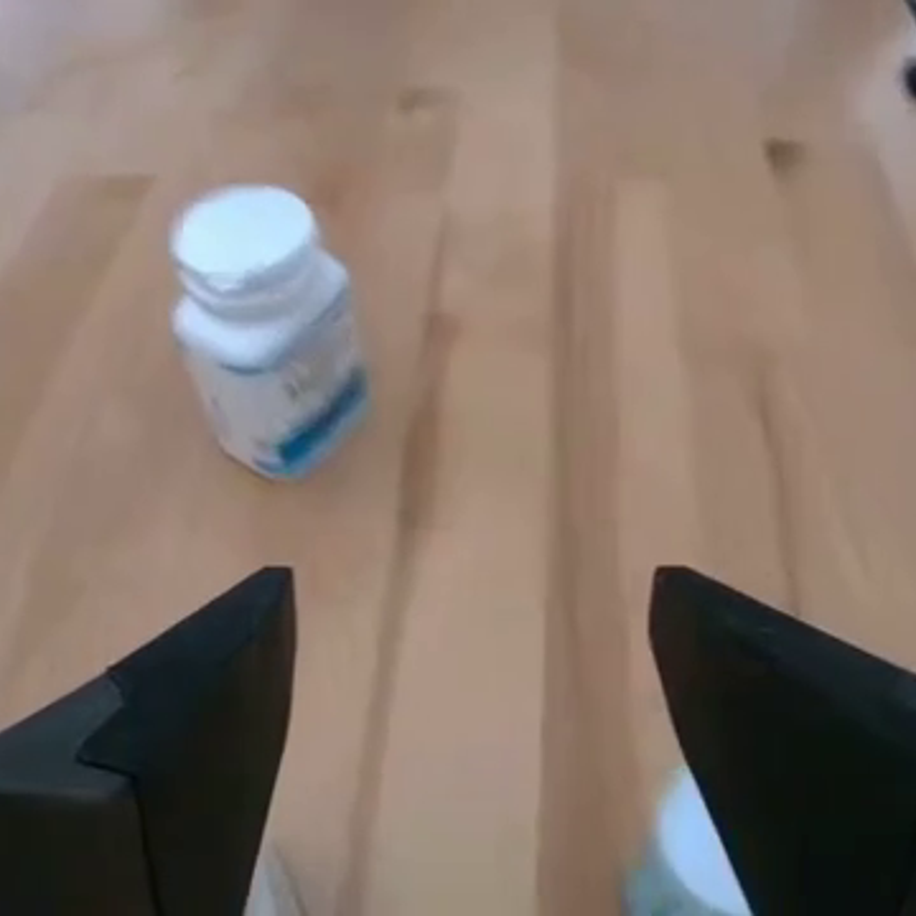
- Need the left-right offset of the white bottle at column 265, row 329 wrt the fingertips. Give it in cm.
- Should be 5 centimetres left.
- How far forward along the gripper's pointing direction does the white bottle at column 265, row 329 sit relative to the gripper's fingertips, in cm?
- 13 centimetres from the fingertips.
